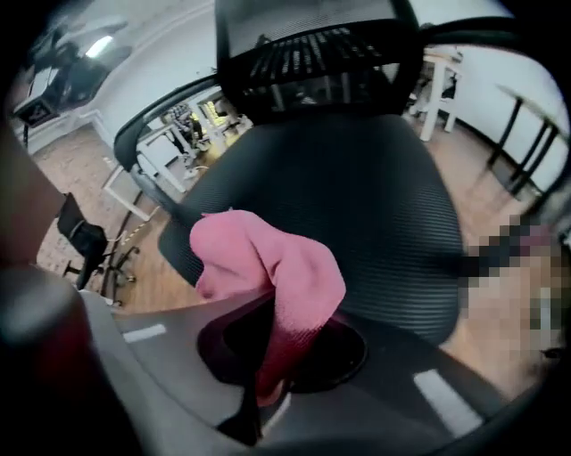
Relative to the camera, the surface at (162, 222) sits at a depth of 45.6 in.
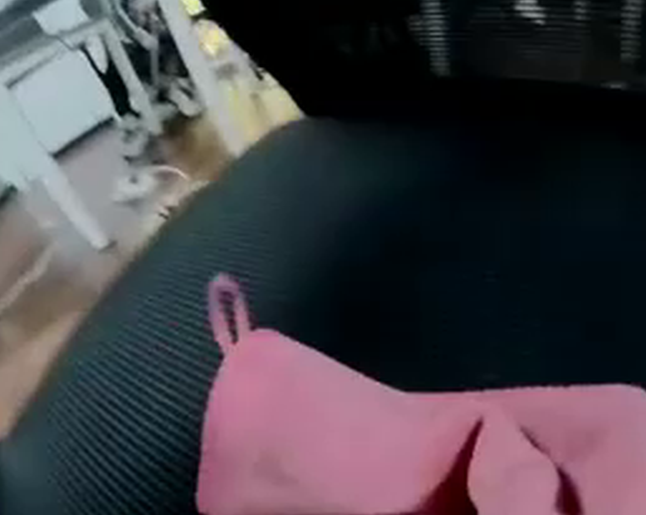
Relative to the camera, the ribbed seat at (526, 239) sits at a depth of 6.3 in.
